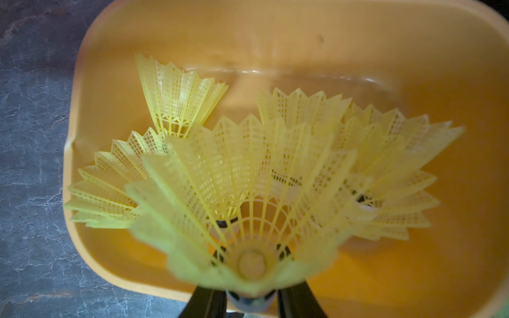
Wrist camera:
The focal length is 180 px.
With respect to the gripper tips, the lateral displacement of the shallow orange-yellow plastic storage box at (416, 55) is 107 mm to the right.
In the pointing direction, the distance still to close between the jaws and the shallow orange-yellow plastic storage box is 70 mm.
